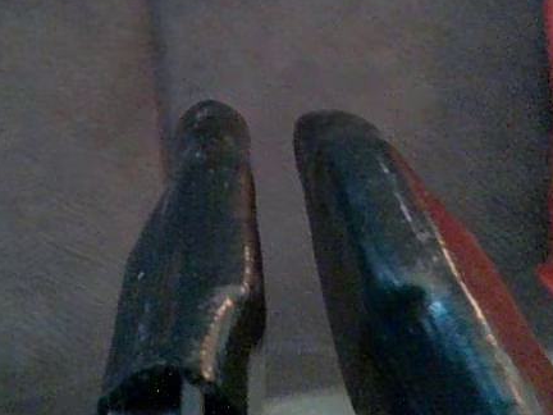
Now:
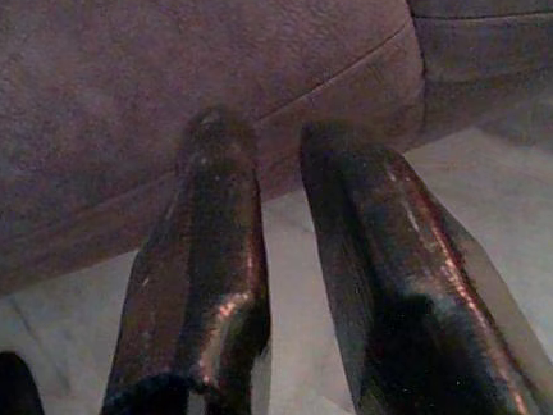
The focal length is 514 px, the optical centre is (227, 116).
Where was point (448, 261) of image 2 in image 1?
on the gripper
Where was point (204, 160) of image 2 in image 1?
on the gripper
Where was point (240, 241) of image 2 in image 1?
on the gripper
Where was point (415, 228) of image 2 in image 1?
on the gripper
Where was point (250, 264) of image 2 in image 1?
on the gripper
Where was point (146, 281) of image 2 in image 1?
on the gripper
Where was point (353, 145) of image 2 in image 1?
on the gripper
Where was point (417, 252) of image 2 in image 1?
on the gripper
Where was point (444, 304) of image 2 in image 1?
on the gripper
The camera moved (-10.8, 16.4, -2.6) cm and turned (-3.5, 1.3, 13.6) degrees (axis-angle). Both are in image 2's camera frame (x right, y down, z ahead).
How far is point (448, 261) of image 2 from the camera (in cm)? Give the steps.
Match in image 1: it moves with the camera, so can't triangulate
Estimated depth ≈ 6.0 cm
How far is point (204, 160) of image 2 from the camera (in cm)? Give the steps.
Match in image 1: it moves with the camera, so can't triangulate
Estimated depth ≈ 7.7 cm
